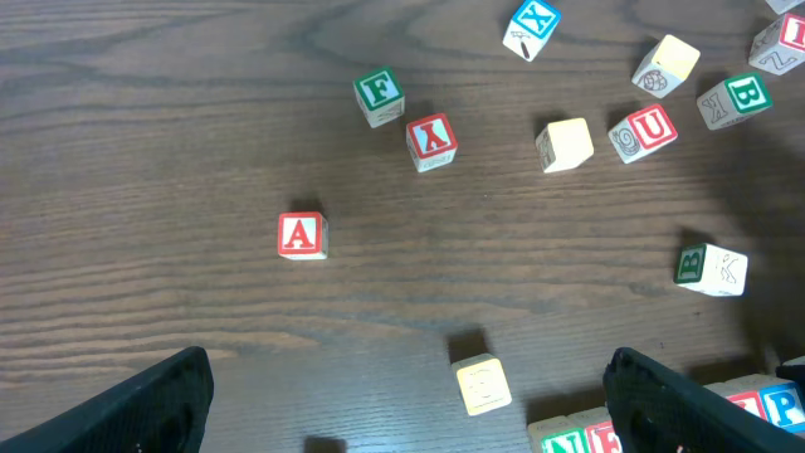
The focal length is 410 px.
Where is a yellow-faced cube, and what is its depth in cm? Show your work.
Position in the image: (479, 370)
Opposite edges: (474, 358), (491, 409)
Size in the image = sqrt((491 - 474)^2 + (409 - 358)^2) = 54 px
True size ≈ 3.4 cm
Depth = focal length * true size / size in the image = 410 * 3.4 / 54 = 25.8 cm
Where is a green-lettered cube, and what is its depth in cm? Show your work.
Position in the image: (379, 89)
Opposite edges: (368, 73), (391, 119)
Size in the image = sqrt((391 - 368)^2 + (119 - 73)^2) = 51 px
True size ≈ 4.0 cm
Depth = focal length * true size / size in the image = 410 * 4.0 / 51 = 32.2 cm
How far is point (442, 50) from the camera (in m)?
0.35
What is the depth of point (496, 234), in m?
0.32
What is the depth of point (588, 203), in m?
0.33
